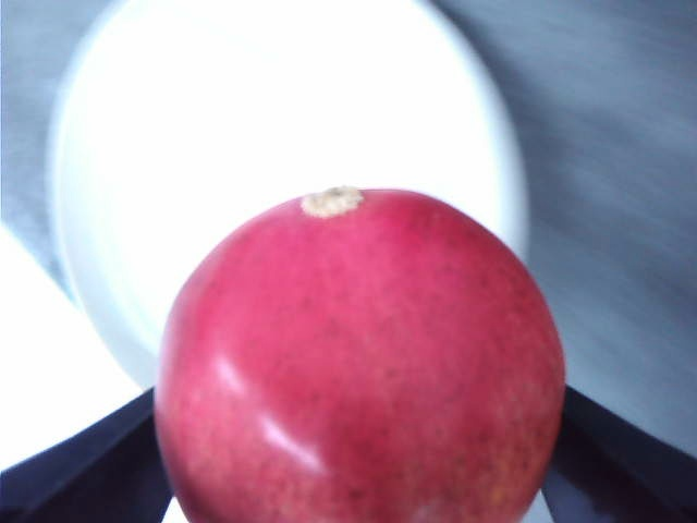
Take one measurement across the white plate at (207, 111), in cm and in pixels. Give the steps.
Physical span ≈ 19.5 cm
Opposite edges: (55, 222), (484, 71)
Span in pixels = √((484 - 55)² + (222 - 71)²) = 455 px
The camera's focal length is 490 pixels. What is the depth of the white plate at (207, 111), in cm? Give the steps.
Depth = focal length × physical span / span in pixels = 490 × 19.5 / 455 = 21.0 cm
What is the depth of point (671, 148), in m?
0.17
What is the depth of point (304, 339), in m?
0.07
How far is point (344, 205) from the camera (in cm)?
8.4
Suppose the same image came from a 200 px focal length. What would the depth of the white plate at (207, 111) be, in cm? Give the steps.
Depth = focal length × physical span / span in pixels = 200 × 19.5 / 455 = 8.6 cm
